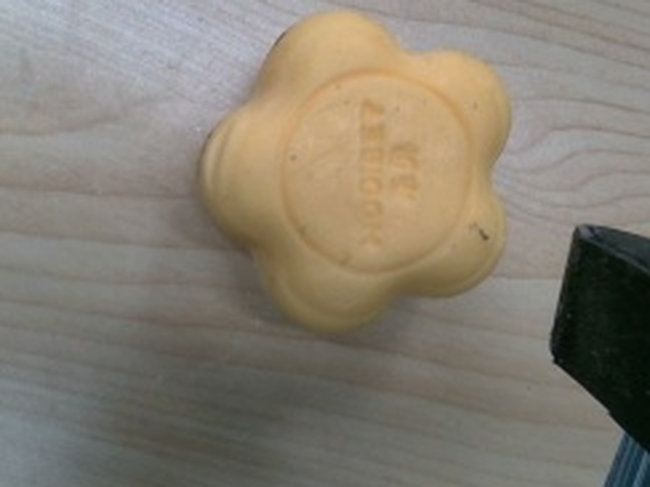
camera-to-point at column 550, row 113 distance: 6.1 inches.
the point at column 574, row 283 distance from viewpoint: 3.5 inches.
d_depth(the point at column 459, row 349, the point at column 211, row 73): 0.8 inches.
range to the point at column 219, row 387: 5.3 inches.
